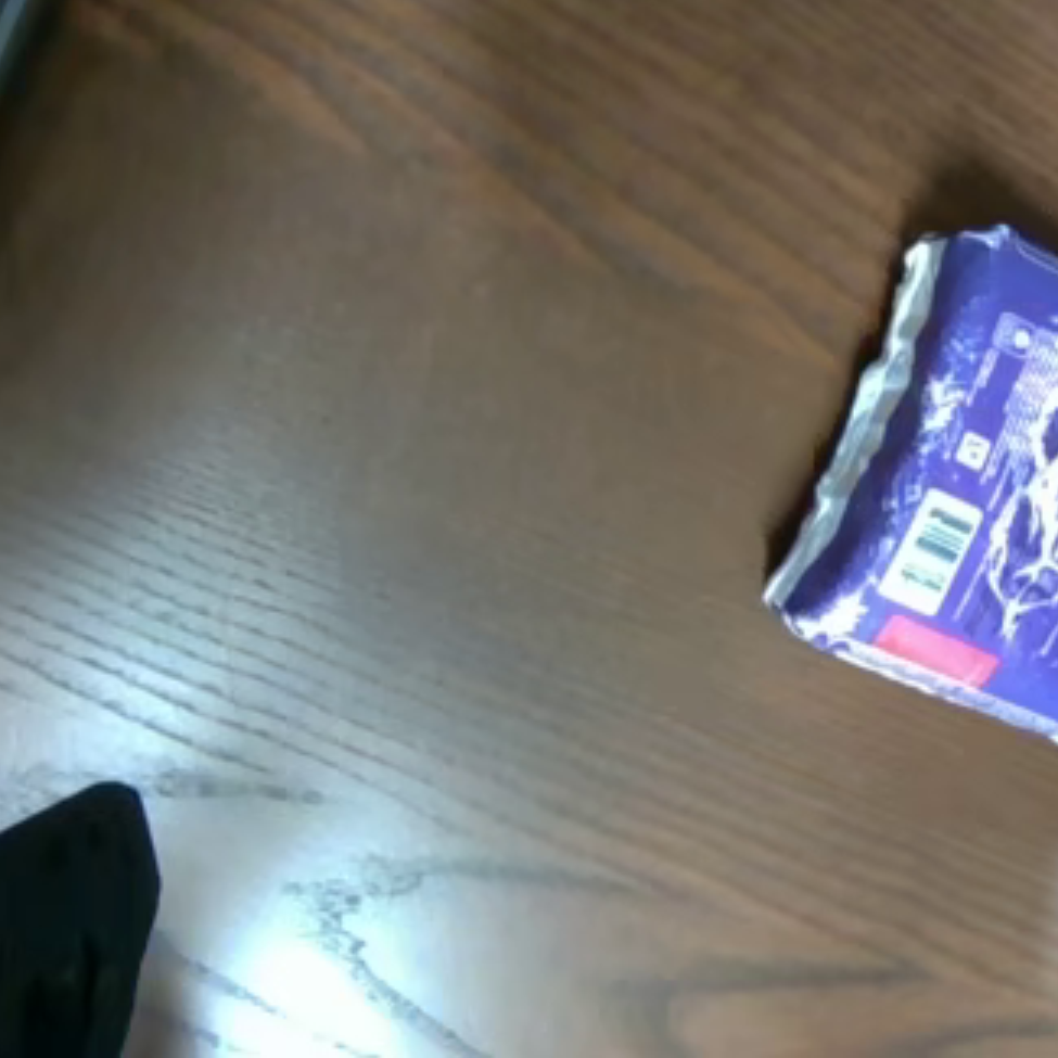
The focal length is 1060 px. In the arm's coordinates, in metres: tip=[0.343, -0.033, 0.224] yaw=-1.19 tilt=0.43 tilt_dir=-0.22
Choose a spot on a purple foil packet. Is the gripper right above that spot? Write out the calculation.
Purple foil packet: at (1010, 568)
Spot straight below the gripper: (459, 506)
Gap right in the image ~ 0.151 m
Gap up in the image ~ -0.014 m
Image right, in the arm's axes = (cos(yaw), sin(yaw)) = (cos(-1.19), sin(-1.19)) = (0.372, -0.928)
Image up, in the arm's axes = (-sin(yaw), cos(yaw)) = (0.928, 0.372)
Move = gap right * image right + gap up * image up = 0.151 * (0.372, -0.928) + (-0.014) * (0.928, 0.372) = (0.043, -0.145) m
Goal = tip + move = (0.343, -0.033) + (0.043, -0.145) = (0.386, -0.178) m
Length of the move = sqrt(0.043**2 + (-0.145)**2) = 0.151 m
Lined up (within 0.02 m)? 0.151 >= 0.02, so no
